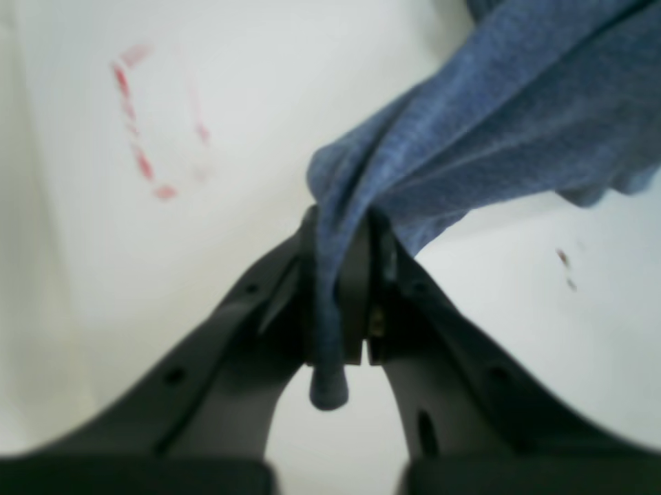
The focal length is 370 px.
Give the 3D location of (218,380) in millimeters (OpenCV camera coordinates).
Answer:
(-19, 23, 64)

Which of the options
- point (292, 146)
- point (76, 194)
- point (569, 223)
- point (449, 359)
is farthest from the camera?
point (76, 194)

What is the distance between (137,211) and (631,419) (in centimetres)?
40.2

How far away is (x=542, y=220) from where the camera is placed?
0.671 feet

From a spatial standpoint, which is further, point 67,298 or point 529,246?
point 67,298

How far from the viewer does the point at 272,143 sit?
0.29 meters

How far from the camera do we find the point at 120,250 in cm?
37.2

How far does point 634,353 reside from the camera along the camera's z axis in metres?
0.19

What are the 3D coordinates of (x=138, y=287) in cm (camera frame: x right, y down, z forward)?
(-18.3, 3.8, 36.3)

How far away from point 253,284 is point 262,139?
22.3 cm

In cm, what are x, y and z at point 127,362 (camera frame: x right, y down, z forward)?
(-20.2, 11.5, 37.5)

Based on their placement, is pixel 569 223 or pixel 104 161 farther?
pixel 104 161

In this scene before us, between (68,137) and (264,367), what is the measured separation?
0.44 metres

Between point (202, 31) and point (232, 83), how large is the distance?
5.7 cm

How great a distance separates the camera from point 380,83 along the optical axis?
243mm

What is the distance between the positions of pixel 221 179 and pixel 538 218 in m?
0.23

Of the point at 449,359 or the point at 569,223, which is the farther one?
the point at 569,223

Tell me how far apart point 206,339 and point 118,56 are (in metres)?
0.40

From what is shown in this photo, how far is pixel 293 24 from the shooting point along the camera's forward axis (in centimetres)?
27.1

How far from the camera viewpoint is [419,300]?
81mm

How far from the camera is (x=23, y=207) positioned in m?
0.47

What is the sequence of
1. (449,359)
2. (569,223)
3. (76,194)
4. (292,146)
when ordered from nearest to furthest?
(449,359) < (569,223) < (292,146) < (76,194)

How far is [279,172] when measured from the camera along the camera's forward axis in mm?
285
